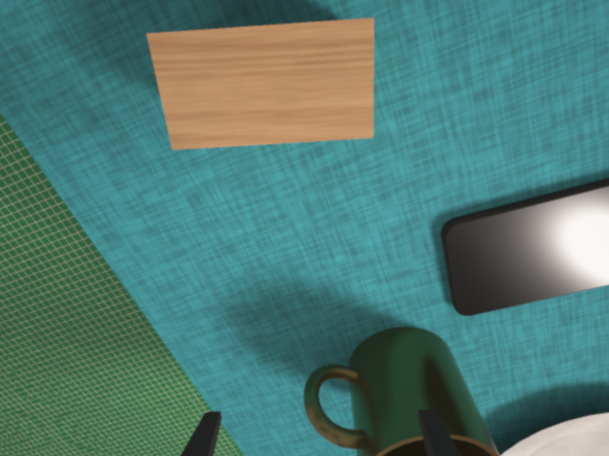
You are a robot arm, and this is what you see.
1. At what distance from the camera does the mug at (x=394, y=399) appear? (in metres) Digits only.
0.216
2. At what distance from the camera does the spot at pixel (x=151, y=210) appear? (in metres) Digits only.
0.231
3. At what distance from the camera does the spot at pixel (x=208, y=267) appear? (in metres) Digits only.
0.248
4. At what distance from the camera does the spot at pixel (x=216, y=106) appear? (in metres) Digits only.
0.144
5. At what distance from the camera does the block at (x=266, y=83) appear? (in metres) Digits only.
0.140
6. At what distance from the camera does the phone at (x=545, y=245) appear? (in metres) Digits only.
0.226
